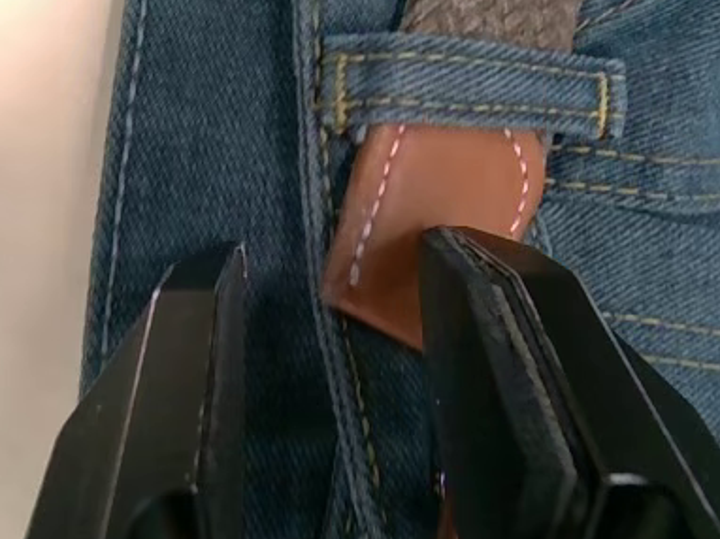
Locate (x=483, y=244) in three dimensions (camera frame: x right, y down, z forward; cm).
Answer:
(1.4, -0.3, 8.8)

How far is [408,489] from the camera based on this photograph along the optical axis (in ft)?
0.317

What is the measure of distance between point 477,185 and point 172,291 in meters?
0.044

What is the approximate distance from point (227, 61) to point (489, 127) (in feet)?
0.124

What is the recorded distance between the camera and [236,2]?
10.5 centimetres

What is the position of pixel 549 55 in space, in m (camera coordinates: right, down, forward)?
(0.026, -0.029, 0.102)

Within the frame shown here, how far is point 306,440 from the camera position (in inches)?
3.93

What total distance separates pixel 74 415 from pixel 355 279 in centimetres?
4.2

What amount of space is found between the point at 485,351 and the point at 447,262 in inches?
0.70

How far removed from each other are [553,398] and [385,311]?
0.037 metres

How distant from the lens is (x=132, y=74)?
0.333 ft

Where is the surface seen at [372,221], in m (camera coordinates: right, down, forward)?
(0.001, -0.006, 0.098)

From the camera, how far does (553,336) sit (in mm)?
69

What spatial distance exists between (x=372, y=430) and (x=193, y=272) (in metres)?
0.032

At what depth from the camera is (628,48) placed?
0.112 m

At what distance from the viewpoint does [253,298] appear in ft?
0.333

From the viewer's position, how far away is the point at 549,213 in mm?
110

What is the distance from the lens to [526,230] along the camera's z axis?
0.347ft
